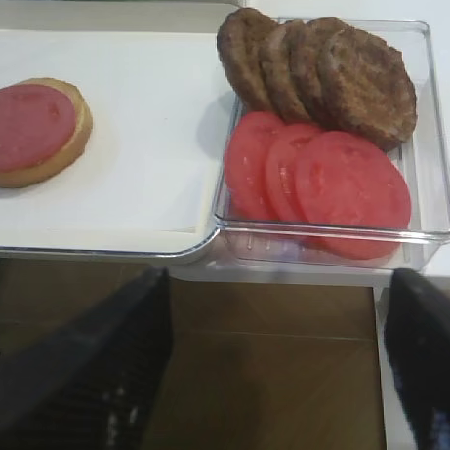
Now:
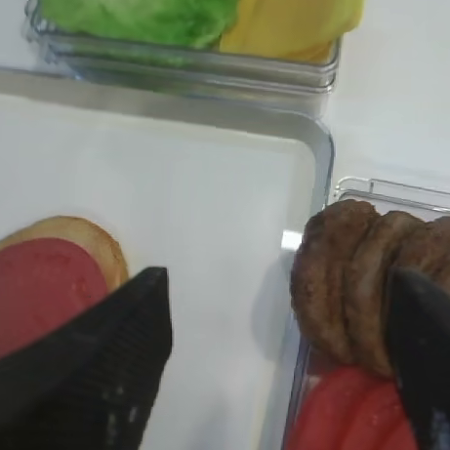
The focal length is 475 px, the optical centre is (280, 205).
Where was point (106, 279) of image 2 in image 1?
[75, 107]
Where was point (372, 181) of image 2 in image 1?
hidden
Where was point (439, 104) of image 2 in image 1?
[329, 9]
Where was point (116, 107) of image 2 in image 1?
[81, 29]
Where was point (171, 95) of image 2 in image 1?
[124, 7]
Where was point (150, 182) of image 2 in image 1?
[109, 68]
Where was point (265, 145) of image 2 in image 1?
[201, 41]
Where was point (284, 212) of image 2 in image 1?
[218, 74]
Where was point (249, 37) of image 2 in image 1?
out of view
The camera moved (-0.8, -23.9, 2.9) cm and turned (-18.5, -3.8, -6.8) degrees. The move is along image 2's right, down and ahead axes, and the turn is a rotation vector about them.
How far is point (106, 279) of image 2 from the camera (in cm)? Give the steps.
Match in image 1: (75, 107)
Lens distortion: small
With the camera's turn undone = (75, 107) rotated by (18.5, 3.8, 6.8) degrees = (110, -91)
Parallax in y = -91 - 279 = -370 px
Pixels from centre = -91 - 205 = -296 px
Depth = (focal length * move down - pixels from centre * move ahead) / parallax = (475 * (-23.9) - (-296) * 2.9) / (-370) = (-11352.5 - (-858.4)) / (-370) = -10494.1 / (-370) = 28.4 cm
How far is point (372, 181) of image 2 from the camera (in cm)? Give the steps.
Match in image 1: hidden, so can't triangulate
Depth by eye ≈ 32.0 cm
